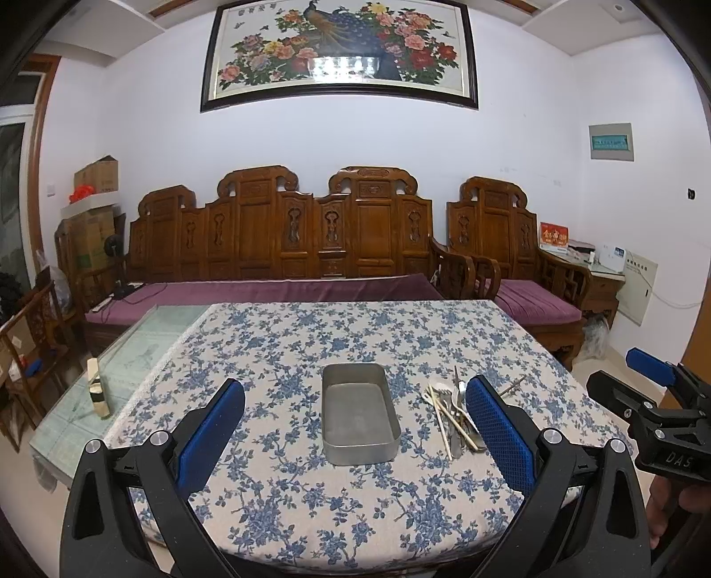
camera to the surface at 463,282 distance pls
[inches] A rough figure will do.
43 inches
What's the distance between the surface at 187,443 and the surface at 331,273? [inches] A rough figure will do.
60 inches
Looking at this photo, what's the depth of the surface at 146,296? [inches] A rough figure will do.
51 inches
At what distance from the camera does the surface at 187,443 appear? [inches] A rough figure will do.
3 inches
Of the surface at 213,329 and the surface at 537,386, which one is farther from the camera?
The surface at 213,329
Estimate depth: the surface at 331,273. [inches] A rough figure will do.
62 inches
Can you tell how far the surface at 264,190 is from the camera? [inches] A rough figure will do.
58 inches
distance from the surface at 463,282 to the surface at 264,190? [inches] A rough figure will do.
48 inches
